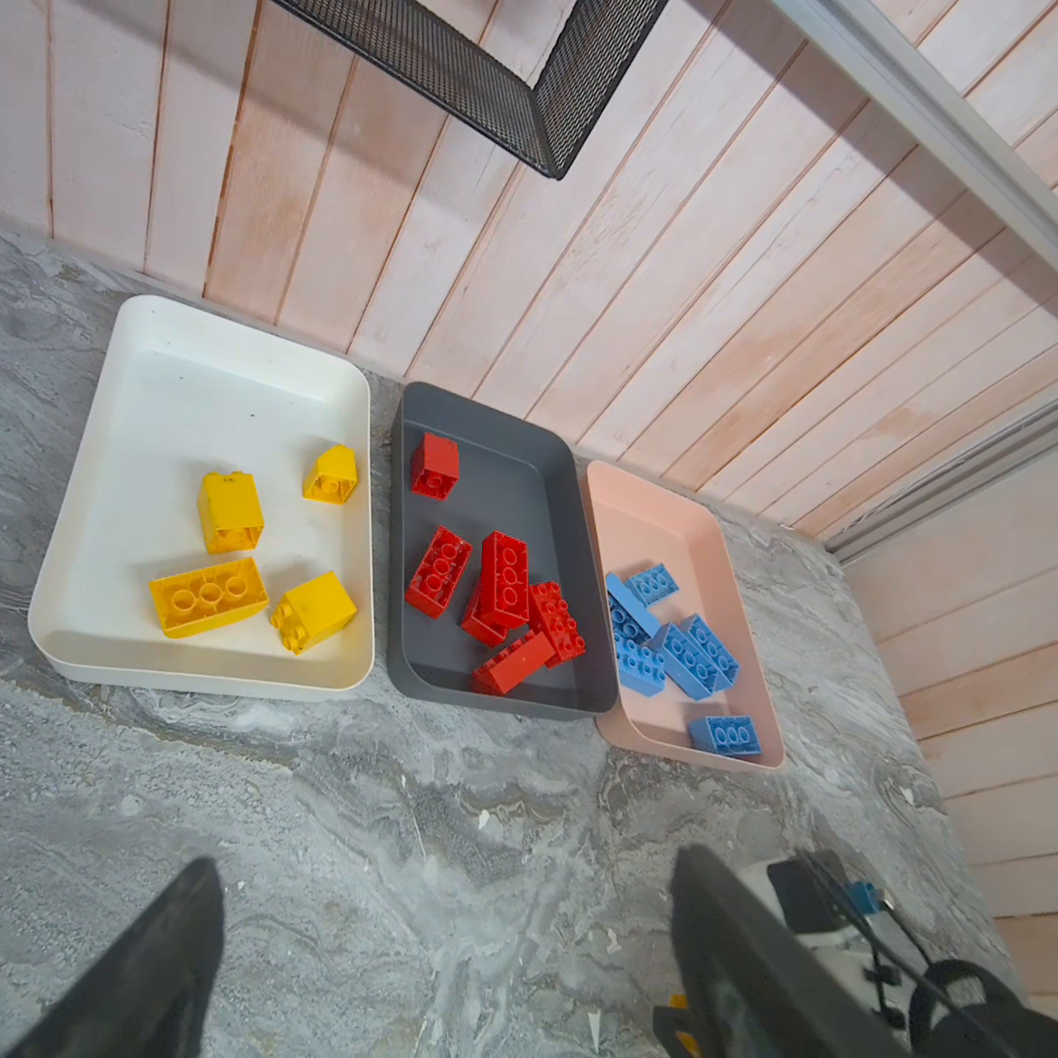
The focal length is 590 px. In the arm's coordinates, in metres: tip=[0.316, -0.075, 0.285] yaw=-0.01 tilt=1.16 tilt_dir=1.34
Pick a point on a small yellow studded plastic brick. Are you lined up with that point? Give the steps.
Small yellow studded plastic brick: at (333, 479)
Spot straight below the gripper: (191, 981)
Gap right in the picture ~ 0.028 m
Gap up in the picture ~ 0.293 m
Picture right, in the arm's axes = (cos(yaw), sin(yaw)) = (cos(-0.01), sin(-0.01)) = (1.000, -0.010)
Picture up, in the arm's axes = (-sin(yaw), cos(yaw)) = (0.010, 1.000)
Move = gap right * picture right + gap up * picture up = 0.028 * (1.000, -0.010) + 0.293 * (0.010, 1.000) = (0.031, 0.293) m
Target = tip + move = (0.316, -0.075) + (0.031, 0.293) = (0.347, 0.218) m
Length of the move = sqrt(0.031**2 + 0.293**2) = 0.295 m
Lined up (within 0.02 m)? 0.295 >= 0.02, so no
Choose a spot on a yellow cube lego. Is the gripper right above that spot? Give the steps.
Yellow cube lego: at (210, 597)
Spot straight below the gripper: (191, 981)
Gap right in the picture ~ -0.036 m (as if seen from straight overhead; perspective puts the point's pixel right of the landing spot)
Gap up in the picture ~ 0.187 m
Picture right, in the arm's axes = (cos(yaw), sin(yaw)) = (cos(-0.01), sin(-0.01)) = (1.000, -0.010)
Picture up, in the arm's axes = (-sin(yaw), cos(yaw)) = (0.010, 1.000)
Move = gap right * picture right + gap up * picture up = -0.036 * (1.000, -0.010) + 0.187 * (0.010, 1.000) = (-0.034, 0.187) m
Target = tip + move = (0.316, -0.075) + (-0.034, 0.187) = (0.282, 0.112) m
Length of the move = sqrt((-0.034)**2 + 0.187**2) = 0.190 m
Lined up (within 0.02 m)? 0.190 >= 0.02, so no
